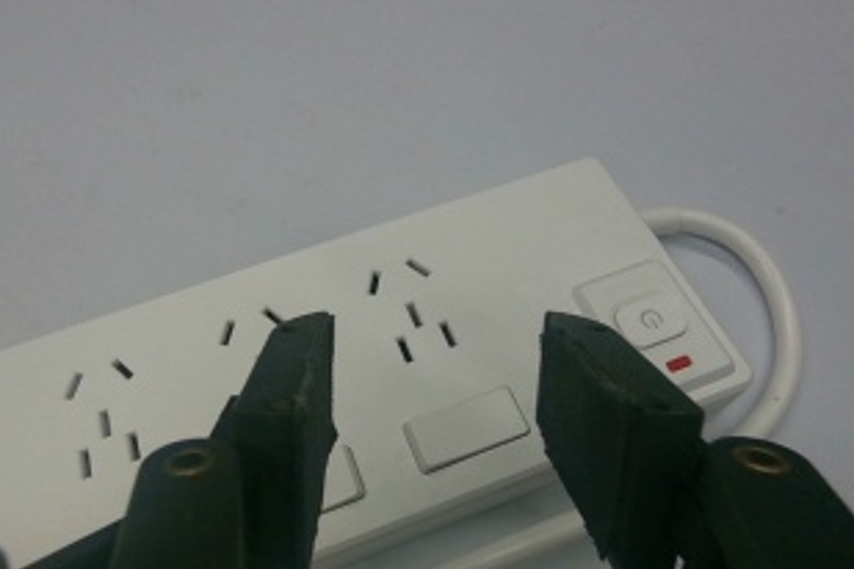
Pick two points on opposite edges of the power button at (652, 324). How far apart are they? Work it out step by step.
Physical size ≈ 1.2 cm
Endpoints: (644, 300), (658, 342)
Apparent size = √((658 - 644)² + (342 - 300)²) = 44 px
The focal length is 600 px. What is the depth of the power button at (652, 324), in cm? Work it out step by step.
Distance from the camera = focal length × physical size / apparent size = 600 × 1.2 / 44 = 16.4 cm
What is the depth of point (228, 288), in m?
0.177
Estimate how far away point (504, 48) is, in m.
0.256
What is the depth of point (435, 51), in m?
0.258
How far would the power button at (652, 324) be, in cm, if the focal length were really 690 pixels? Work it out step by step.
Distance from the camera = focal length × physical size / apparent size = 690 × 1.2 / 44 = 18.8 cm
